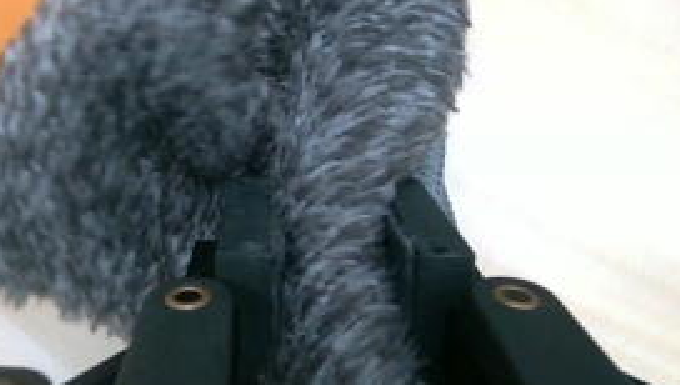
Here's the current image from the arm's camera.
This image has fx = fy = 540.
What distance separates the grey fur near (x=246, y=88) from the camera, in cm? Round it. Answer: 10 cm.
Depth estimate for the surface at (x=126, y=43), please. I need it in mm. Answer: 92 mm.
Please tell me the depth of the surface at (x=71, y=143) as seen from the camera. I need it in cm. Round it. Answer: 10 cm.
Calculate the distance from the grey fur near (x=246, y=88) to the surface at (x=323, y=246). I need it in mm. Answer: 33 mm.
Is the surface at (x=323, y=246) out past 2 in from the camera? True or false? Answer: True.
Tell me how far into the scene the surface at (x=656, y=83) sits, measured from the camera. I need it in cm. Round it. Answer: 23 cm.
